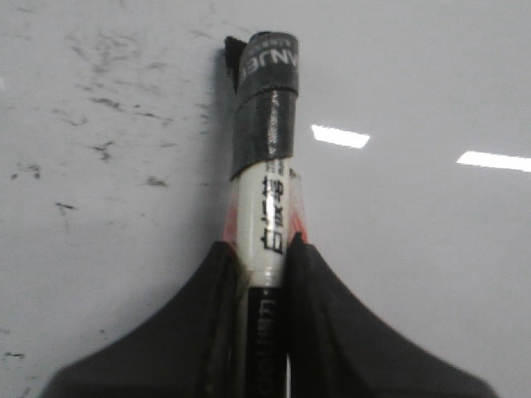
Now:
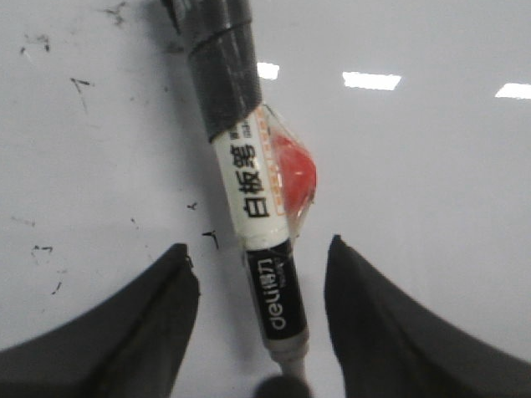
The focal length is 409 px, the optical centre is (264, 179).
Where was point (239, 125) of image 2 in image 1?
moved
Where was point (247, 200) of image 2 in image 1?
moved
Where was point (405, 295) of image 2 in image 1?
on the gripper
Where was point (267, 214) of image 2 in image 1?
moved
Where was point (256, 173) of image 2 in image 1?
moved
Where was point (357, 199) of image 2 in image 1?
hidden
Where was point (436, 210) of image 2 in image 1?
hidden
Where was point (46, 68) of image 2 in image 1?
[32, 192]
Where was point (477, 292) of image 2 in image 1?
out of view
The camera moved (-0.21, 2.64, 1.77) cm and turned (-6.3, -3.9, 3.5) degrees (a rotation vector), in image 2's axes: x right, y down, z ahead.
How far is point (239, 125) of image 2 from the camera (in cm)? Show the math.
Same point in image 1: it moved, so can't triangulate
Depth by eye ≈ 10.6 cm
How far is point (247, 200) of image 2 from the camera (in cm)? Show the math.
Same point in image 1: it moved, so can't triangulate
Depth by eye ≈ 11.0 cm
